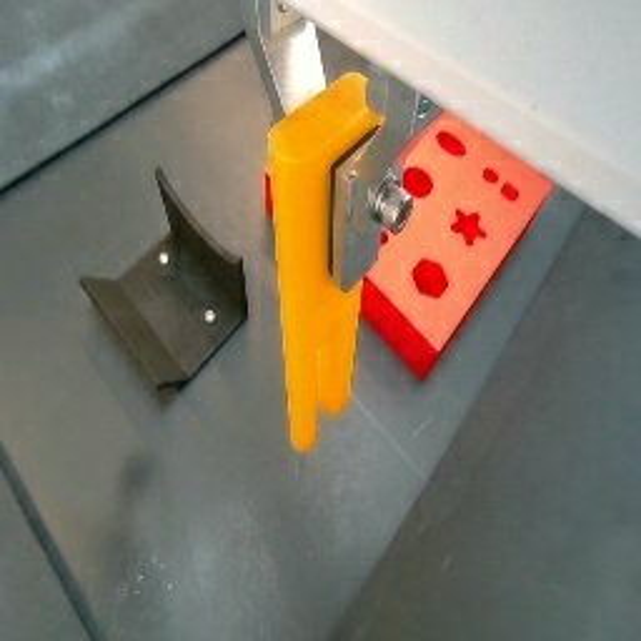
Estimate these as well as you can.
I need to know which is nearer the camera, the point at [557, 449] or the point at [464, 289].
the point at [557, 449]
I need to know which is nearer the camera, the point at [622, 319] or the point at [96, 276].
the point at [622, 319]
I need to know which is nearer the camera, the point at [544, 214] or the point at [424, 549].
the point at [424, 549]
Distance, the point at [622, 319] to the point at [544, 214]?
about 0.176 metres
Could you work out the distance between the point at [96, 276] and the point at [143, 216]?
about 0.074 metres
